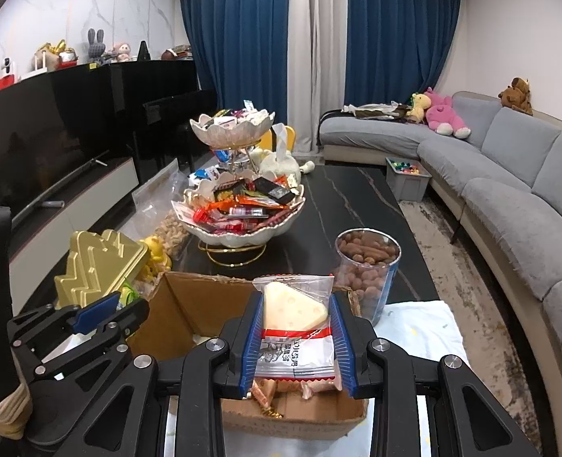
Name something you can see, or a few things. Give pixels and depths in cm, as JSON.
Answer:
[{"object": "yellow cheese-wedge cake", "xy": [295, 312], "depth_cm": 11.3}]

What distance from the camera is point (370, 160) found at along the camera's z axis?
5.597 ft

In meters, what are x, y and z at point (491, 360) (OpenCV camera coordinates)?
(0.758, 0.487, 0.559)

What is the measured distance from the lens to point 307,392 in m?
0.27

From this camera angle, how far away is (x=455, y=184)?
1.04m

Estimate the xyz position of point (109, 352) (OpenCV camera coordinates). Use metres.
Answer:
(-0.092, 0.064, 0.096)

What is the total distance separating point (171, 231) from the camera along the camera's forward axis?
0.59 metres

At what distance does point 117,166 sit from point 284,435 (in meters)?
1.66

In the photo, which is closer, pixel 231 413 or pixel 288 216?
pixel 231 413

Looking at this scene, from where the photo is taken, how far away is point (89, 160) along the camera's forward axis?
1.30m

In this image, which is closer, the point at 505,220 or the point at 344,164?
the point at 505,220

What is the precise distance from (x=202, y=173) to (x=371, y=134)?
1331 millimetres

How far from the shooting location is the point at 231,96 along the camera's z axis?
226.5 cm

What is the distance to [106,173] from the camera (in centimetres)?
123.1

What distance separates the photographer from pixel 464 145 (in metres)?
1.45

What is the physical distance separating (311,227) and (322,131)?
133.4 centimetres

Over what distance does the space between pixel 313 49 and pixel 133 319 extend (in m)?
2.58

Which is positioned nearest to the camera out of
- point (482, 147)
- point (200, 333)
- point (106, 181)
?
point (200, 333)
